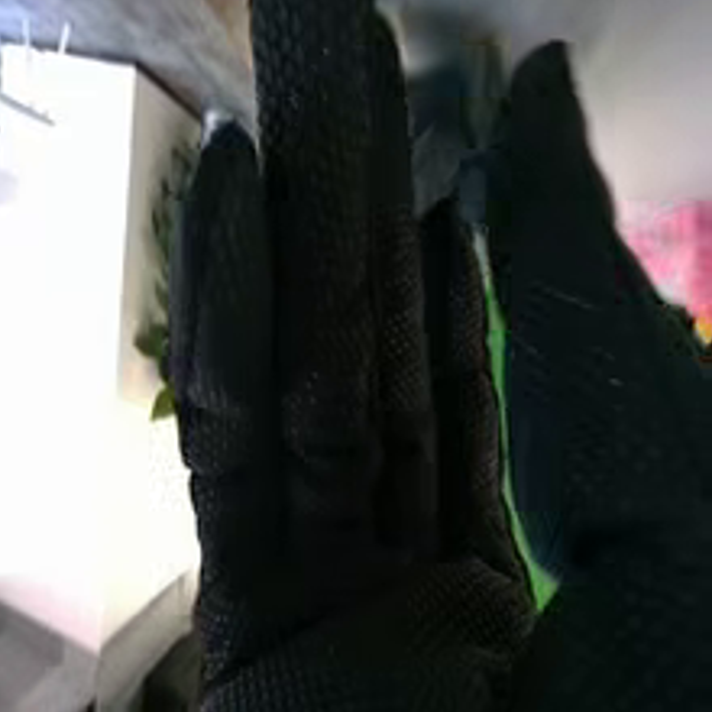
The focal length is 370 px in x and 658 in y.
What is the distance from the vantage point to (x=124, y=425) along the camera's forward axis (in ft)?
7.899

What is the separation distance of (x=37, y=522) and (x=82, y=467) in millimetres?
375

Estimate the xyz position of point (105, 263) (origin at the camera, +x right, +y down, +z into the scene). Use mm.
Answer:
(-1559, -323, 2269)

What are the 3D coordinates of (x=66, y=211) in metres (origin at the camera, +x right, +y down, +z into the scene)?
(-1.803, -0.505, 2.271)

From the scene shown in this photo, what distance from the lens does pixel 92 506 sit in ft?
7.639

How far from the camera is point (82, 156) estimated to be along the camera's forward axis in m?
2.255

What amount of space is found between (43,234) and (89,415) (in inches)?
27.23

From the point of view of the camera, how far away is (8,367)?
7.595 ft

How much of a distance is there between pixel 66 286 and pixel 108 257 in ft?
0.973

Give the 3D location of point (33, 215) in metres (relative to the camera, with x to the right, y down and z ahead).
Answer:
(-2.007, -0.494, 2.278)

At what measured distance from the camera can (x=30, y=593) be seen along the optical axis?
2378 millimetres

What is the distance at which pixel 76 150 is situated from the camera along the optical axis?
7.400 feet

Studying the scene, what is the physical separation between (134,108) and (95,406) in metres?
1.074

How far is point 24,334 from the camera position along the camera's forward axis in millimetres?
2305

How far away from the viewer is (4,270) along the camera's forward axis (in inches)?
90.28

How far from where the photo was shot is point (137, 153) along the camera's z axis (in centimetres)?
228.6

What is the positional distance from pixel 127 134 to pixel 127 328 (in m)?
0.680

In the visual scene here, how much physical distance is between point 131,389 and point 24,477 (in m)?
0.716
